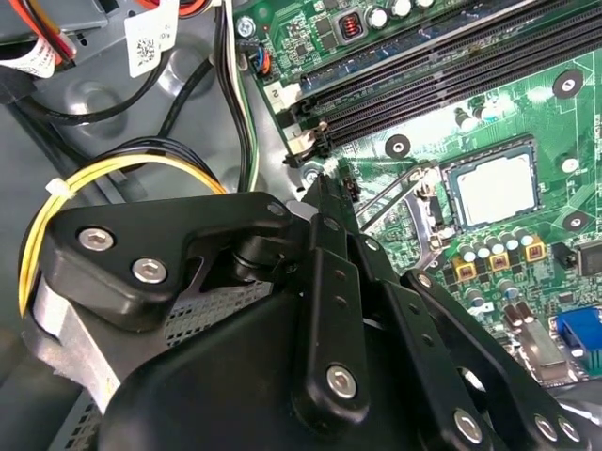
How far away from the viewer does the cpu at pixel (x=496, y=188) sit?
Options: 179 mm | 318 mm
179 mm
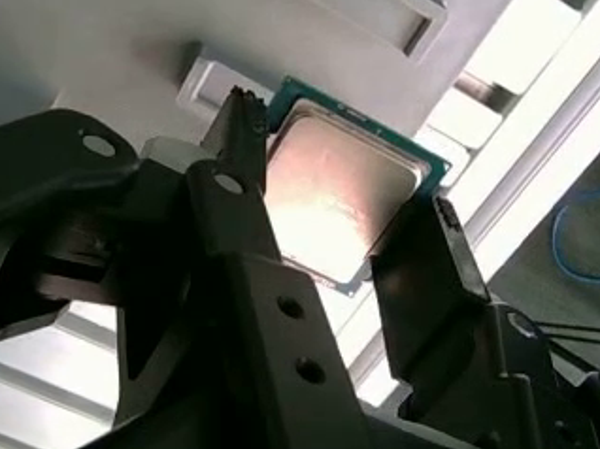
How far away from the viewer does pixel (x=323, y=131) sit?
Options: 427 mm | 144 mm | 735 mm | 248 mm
144 mm
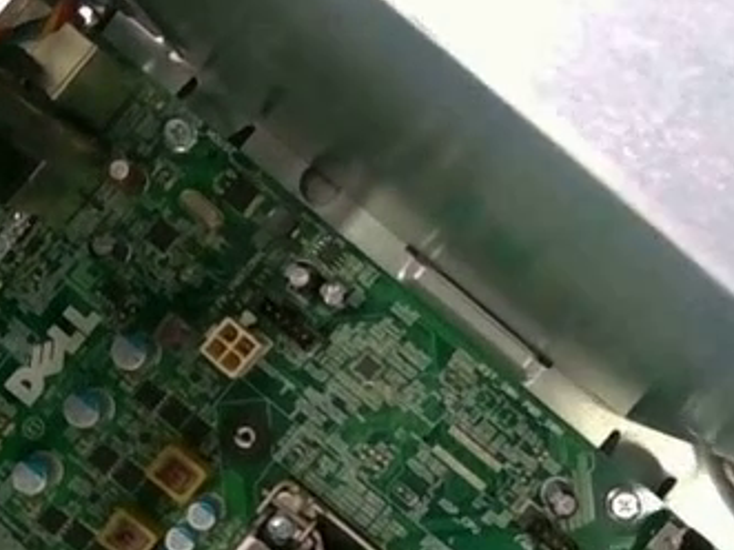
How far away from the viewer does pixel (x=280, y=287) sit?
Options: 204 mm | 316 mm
204 mm
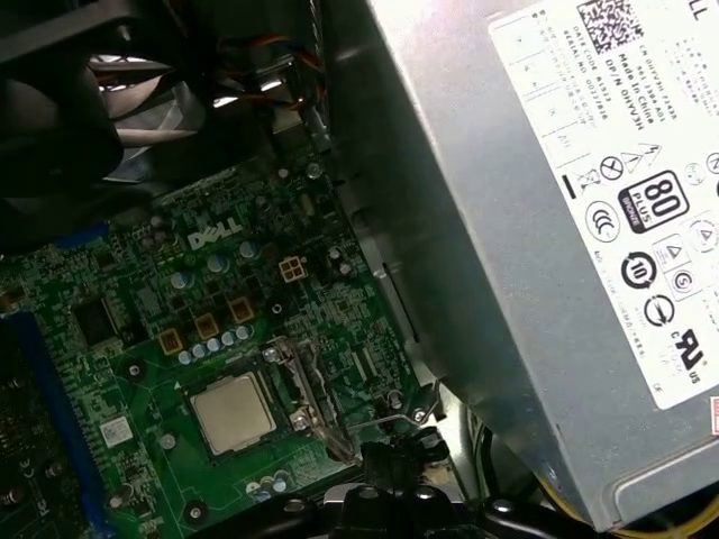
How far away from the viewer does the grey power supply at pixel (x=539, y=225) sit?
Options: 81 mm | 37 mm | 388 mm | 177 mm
81 mm
